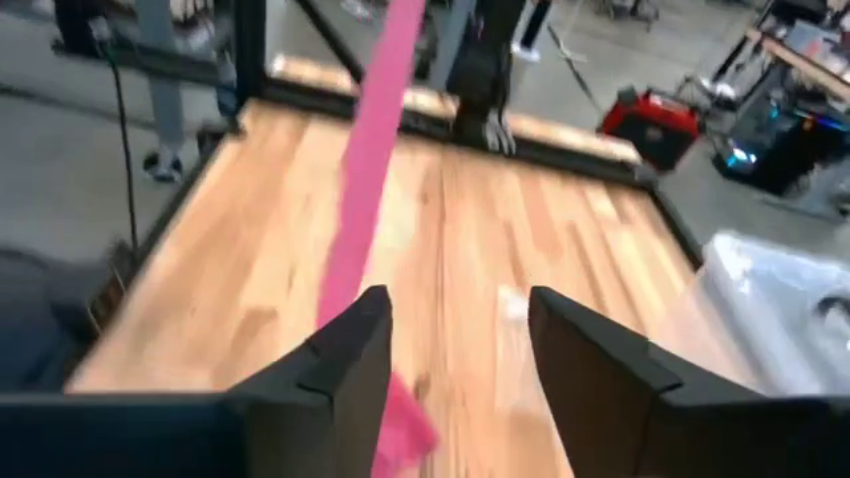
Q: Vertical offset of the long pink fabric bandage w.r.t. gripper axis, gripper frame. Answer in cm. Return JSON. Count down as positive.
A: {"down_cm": 23.7}
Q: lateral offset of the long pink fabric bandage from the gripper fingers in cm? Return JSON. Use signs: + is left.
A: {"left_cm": 2.4}
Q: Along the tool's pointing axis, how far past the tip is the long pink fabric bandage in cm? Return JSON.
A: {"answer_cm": 19.0}
